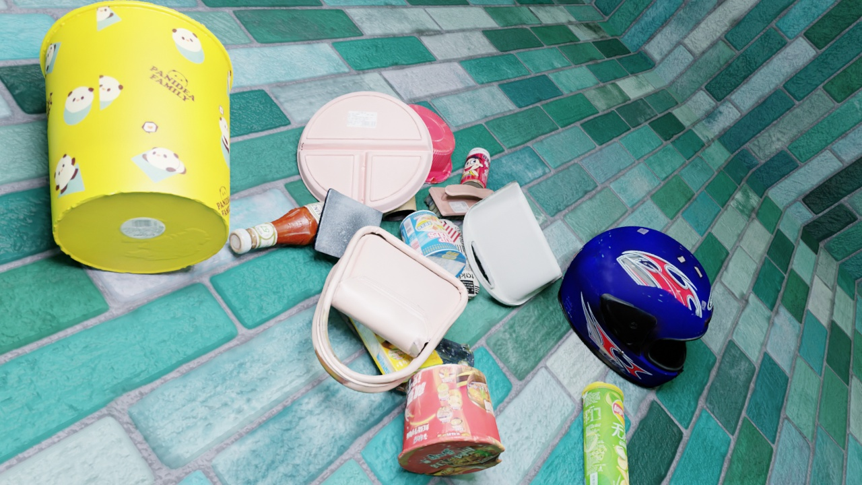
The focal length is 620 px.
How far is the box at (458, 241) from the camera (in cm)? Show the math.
Edge pixels: (446, 218), (474, 297)
Real span ≈ 14.9 cm
Span in pixels = √((474 - 446)² + (297 - 218)²) = 84 px
Depth = focal length · real span / span in pixels = 620 · 14.9 / 84 = 110.0 cm
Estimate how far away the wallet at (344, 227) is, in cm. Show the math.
Edge pixels: (355, 200), (334, 257)
Real span ≈ 9.5 cm
Span in pixels = √((355 - 334)² + (257 - 200)²) = 61 px
Depth = focal length · real span / span in pixels = 620 · 9.5 / 61 = 96.6 cm
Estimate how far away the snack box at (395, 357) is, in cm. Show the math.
Edge pixels: (353, 328), (443, 362)
Real span ≈ 14.0 cm
Span in pixels = √((443 - 353)² + (362 - 328)²) = 96 px
Depth = focal length · real span / span in pixels = 620 · 14.0 / 96 = 90.4 cm
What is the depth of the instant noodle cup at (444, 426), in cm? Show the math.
Edge pixels: (450, 363), (450, 475)
Real span ≈ 14.7 cm
Span in pixels = 475 - 363 = 112 px
Depth = focal length · real span / span in pixels = 620 · 14.7 / 112 = 81.4 cm
